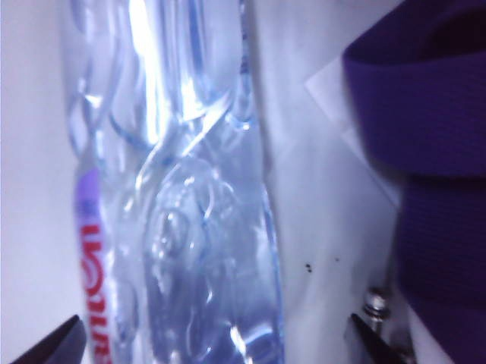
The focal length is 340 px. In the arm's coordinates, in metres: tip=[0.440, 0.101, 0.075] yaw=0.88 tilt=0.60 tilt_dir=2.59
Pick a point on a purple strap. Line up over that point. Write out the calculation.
Purple strap: pixel (432, 152)
Where the gripper would land: (235, 279)
Gap right in the picture: about 0.060 m
Gap up in the picture: about 0.047 m
Picture right, in the arm's axes = (cos(yaw), sin(yaw)) = (cos(0.88), sin(0.88)) = (0.637, 0.771)
Picture up, in the arm's axes = (-sin(yaw), cos(yaw)) = (-0.771, 0.637)
Move = gap right * picture right + gap up * picture up = 0.060 * (0.637, 0.771) + 0.047 * (-0.771, 0.637) = (0.002, 0.076) m
Goal = tip + move = (0.440, 0.101) + (0.002, 0.076) = (0.442, 0.177) m
Length of the move = sqrt(0.002^2 + 0.076^2) = 0.076 m
Lined up before moving (within 0.02 m)? 0.076 >= 0.02, so no
